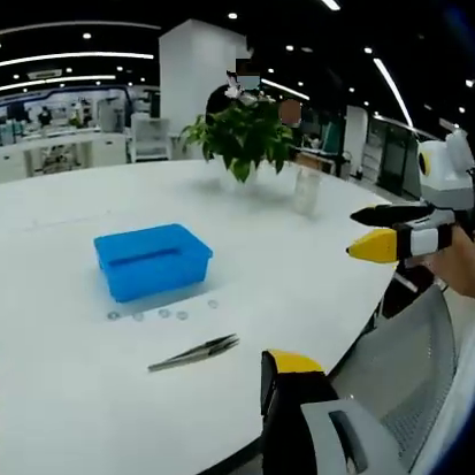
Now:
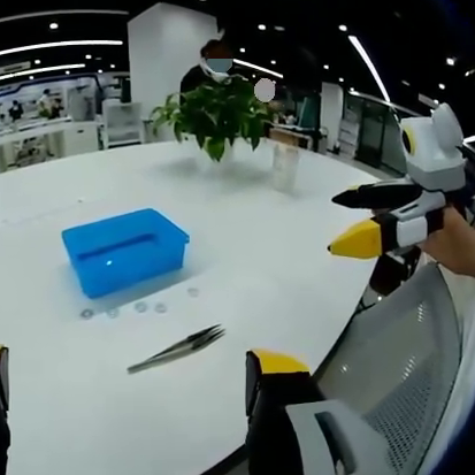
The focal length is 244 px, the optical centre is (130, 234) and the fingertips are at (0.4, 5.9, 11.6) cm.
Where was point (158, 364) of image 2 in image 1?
[177, 365]
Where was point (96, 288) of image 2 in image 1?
[124, 293]
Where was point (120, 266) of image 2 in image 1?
[147, 274]
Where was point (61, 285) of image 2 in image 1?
[87, 289]
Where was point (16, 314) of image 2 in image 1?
[41, 312]
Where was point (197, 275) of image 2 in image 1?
[218, 288]
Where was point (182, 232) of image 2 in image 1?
[206, 248]
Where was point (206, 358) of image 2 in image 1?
[220, 363]
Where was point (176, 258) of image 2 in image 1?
[199, 271]
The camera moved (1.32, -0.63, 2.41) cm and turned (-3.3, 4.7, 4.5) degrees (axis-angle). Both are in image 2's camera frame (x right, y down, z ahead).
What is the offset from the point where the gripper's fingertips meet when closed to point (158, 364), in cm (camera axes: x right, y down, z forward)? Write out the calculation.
In image 1: (177, 365)
Lens distortion: too large to triangulate
Depth ≈ 23.2 cm
Right of the camera ≈ 3.0 cm
Down from the camera ≈ 13.8 cm
Offset = (right, down, depth) - fingertips = (3.0, 13.8, 23.2) - (0.4, 5.9, 11.6) = (2.6, 7.9, 11.6) cm
Between the fingers? no
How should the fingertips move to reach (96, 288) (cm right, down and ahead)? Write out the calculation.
In image 1: (124, 293)
Lens distortion: too large to triangulate
Depth ≈ 31.3 cm
Right of the camera ≈ -4.6 cm
Down from the camera ≈ 7.0 cm
Offset = (right, down, depth) - fingertips = (-4.6, 7.0, 31.3) - (0.4, 5.9, 11.6) = (-5.0, 1.1, 19.7) cm
Between the fingers? no
